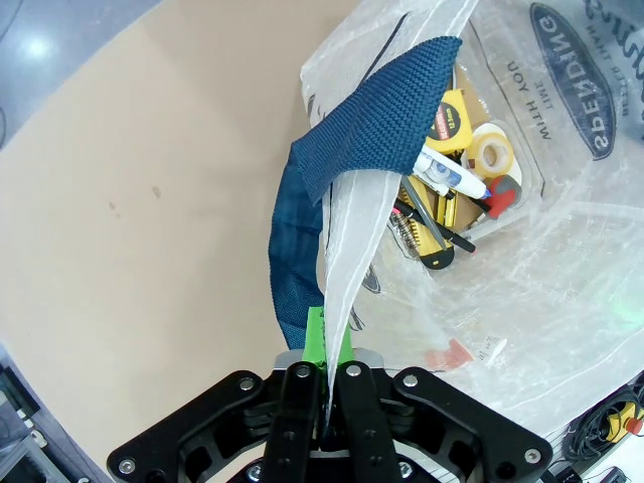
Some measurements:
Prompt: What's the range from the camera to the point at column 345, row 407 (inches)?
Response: Around 3.7 in

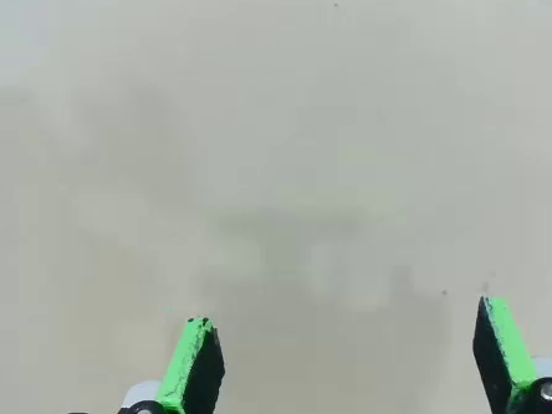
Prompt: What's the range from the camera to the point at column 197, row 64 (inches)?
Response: Around 10.2 in

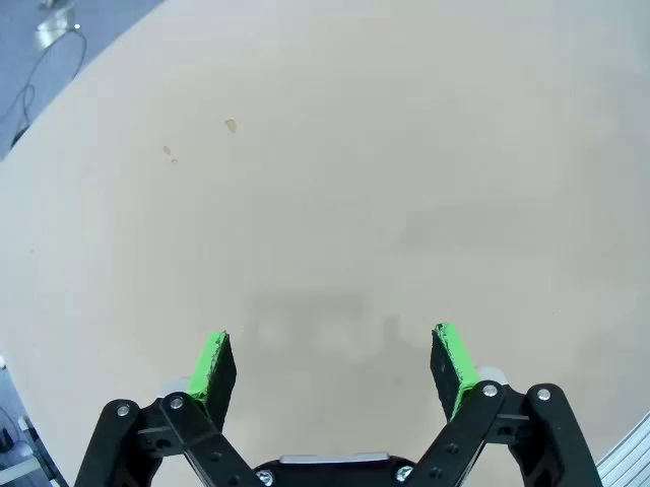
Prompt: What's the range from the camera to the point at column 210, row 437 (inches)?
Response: Around 3.1 in

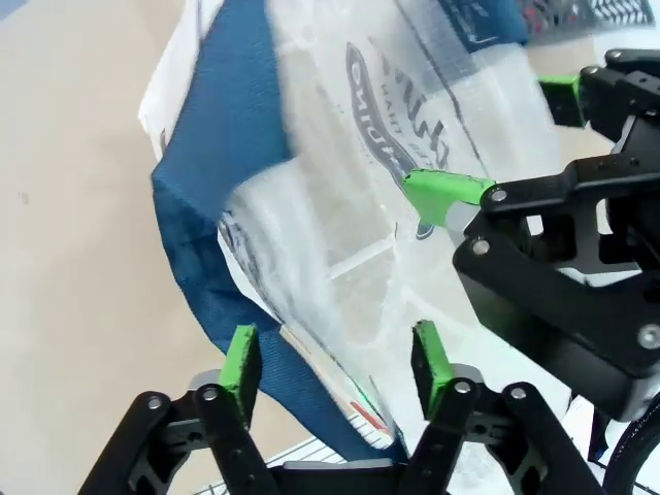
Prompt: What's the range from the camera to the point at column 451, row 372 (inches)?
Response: Around 4.4 in

